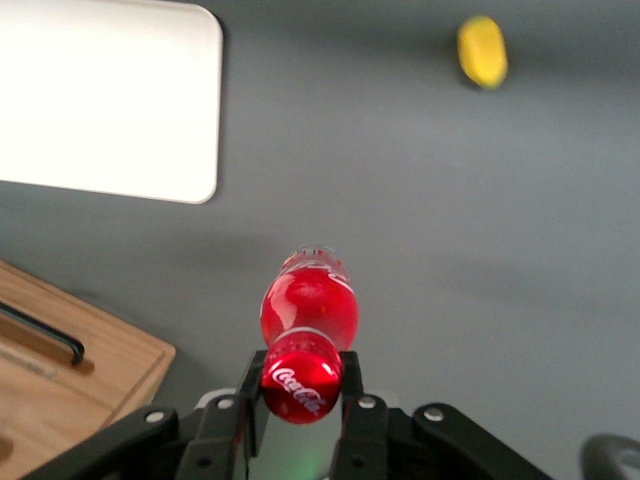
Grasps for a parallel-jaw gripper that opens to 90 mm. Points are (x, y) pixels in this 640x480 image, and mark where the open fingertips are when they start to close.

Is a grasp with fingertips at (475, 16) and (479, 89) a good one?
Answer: Yes

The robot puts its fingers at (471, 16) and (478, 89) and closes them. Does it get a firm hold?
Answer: Yes

